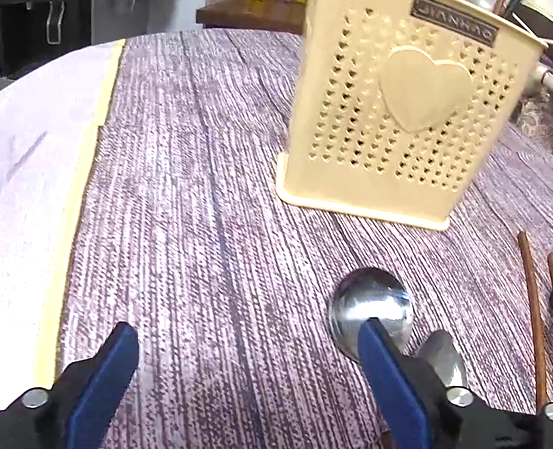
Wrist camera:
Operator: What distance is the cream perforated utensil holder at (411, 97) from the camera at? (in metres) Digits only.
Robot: 0.181
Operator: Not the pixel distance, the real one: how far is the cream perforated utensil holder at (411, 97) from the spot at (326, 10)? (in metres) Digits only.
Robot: 0.065
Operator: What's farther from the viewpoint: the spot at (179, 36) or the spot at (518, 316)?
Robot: spot at (179, 36)
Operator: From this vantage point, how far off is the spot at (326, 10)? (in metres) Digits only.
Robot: 0.154
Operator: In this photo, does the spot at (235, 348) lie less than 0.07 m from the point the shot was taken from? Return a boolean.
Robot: False
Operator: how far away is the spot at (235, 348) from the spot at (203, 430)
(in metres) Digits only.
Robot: 0.041
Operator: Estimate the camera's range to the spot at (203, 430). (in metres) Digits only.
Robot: 0.125
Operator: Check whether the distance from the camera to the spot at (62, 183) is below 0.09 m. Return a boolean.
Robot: False
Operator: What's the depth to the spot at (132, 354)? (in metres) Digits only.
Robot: 0.101
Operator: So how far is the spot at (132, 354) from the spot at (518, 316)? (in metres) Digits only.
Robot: 0.229
